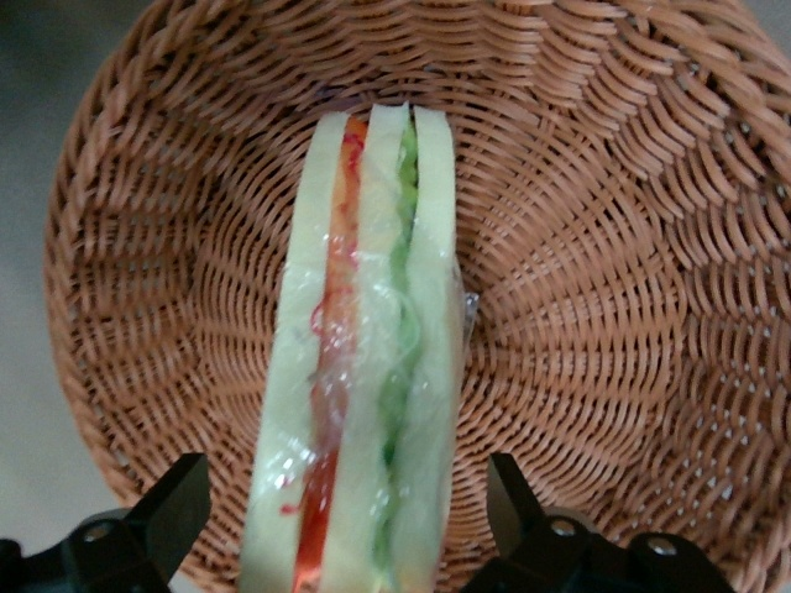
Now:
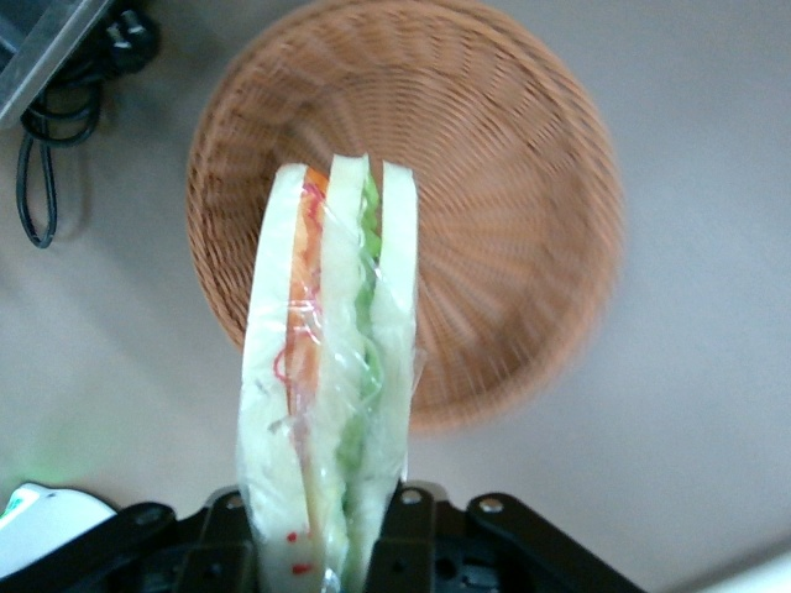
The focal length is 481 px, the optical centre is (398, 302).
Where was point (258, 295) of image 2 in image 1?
moved
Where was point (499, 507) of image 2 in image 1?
on the gripper
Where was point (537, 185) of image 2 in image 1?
[673, 332]
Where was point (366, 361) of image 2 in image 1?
moved
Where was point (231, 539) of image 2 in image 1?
on the gripper
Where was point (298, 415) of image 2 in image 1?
moved
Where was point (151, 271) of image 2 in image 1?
[15, 319]
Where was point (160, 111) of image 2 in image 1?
[49, 74]
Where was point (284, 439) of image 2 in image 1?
moved
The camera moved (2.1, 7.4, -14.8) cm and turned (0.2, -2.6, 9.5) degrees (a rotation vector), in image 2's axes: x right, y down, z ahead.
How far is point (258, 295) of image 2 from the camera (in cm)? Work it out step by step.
Match in image 1: it moved, so can't triangulate
Depth ≈ 11.5 cm
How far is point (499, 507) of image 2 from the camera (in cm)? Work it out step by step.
Match in image 1: it moves with the camera, so can't triangulate
Depth ≈ 10.0 cm
